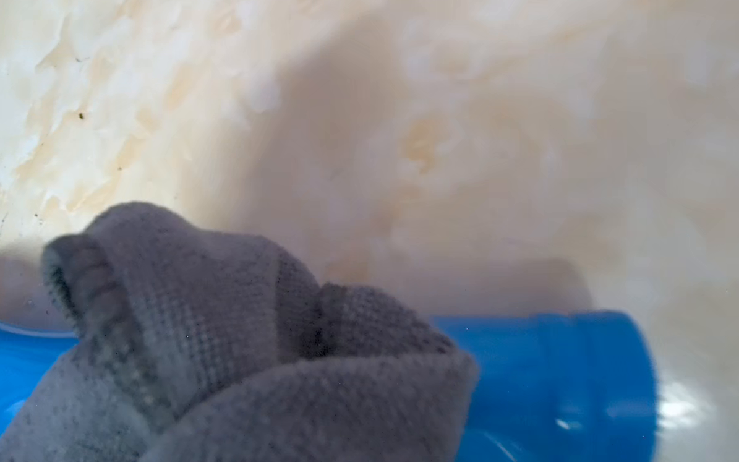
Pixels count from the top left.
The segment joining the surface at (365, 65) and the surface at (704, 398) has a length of 0.12 m.
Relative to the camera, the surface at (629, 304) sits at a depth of 0.12 m.
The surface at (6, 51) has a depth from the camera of 0.16 m.
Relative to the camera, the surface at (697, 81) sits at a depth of 0.11 m.
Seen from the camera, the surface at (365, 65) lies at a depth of 0.13 m.
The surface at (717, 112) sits 0.11 m from the camera.
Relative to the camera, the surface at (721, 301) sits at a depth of 0.11 m.
